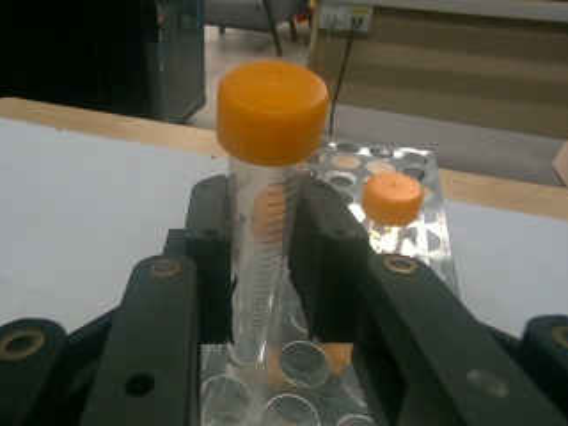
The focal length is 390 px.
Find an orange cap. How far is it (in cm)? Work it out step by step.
Position in the image: (272, 100)
Endpoints: (217, 109), (323, 117)
Size in pixels = √((323 − 217)² + (117 − 109)²) = 106 px
Physical size ≈ 1.8 cm
Distance = focal length × physical size ÷ size in pixels = 390 × 1.8 ÷ 106 = 6.6 cm
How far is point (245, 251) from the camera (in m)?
0.087
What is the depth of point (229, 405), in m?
0.128
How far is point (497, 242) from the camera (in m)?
0.321
